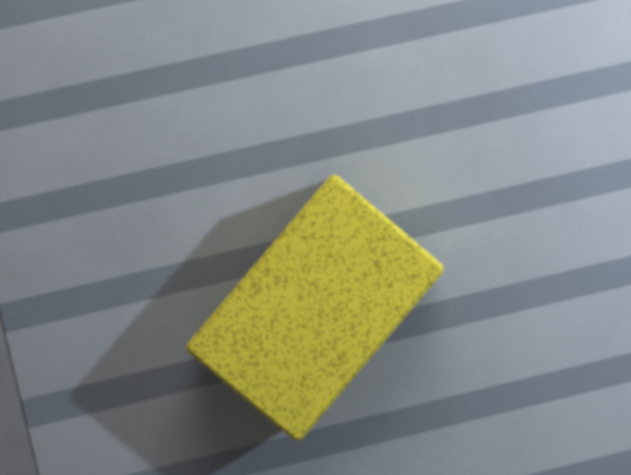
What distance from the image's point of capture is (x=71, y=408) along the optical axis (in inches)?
16.51

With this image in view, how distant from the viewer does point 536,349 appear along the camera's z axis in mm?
408

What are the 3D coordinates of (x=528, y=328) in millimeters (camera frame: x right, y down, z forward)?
(113, 48, 407)

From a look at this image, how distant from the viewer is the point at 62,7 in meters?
0.407

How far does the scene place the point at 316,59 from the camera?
0.403 meters

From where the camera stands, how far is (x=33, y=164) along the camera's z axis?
413 mm

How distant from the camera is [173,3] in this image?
0.405 metres

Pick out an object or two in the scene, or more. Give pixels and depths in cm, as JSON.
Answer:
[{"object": "sponge", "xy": [315, 308], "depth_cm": 37.1}]

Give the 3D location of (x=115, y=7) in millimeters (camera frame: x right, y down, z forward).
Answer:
(-102, -118, 406)

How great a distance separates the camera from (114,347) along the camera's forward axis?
1.367 ft

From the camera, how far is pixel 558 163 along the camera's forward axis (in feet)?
1.316
